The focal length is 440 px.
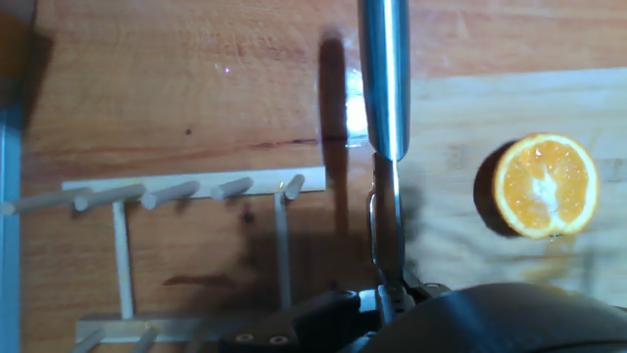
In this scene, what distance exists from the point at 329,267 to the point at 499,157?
0.165 metres

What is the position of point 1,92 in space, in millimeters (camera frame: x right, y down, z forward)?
(-252, -68, 350)

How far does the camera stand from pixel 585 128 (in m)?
0.356

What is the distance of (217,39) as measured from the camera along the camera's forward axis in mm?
368

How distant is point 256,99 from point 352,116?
82 mm

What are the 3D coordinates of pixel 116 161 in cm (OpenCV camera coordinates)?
(-17.1, -1.4, 37.2)

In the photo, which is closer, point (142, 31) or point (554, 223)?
point (554, 223)

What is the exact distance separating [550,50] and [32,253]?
46.6 cm

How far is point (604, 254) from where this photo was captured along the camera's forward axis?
36.0cm

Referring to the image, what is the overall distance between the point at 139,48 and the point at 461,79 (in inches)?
10.41

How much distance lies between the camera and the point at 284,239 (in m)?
0.374

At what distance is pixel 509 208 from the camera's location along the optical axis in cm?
31.8

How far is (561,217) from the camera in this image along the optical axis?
0.319 metres

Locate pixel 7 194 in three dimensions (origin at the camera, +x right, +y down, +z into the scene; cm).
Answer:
(-26.3, 1.4, 37.4)

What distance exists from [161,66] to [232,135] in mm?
82

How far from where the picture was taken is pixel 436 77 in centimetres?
35.4

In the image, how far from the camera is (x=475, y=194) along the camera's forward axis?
14.07 inches

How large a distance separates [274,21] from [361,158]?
0.441 feet

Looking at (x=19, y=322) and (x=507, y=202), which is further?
(x=19, y=322)

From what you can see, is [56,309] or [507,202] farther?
[56,309]

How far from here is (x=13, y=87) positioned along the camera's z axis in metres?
0.361
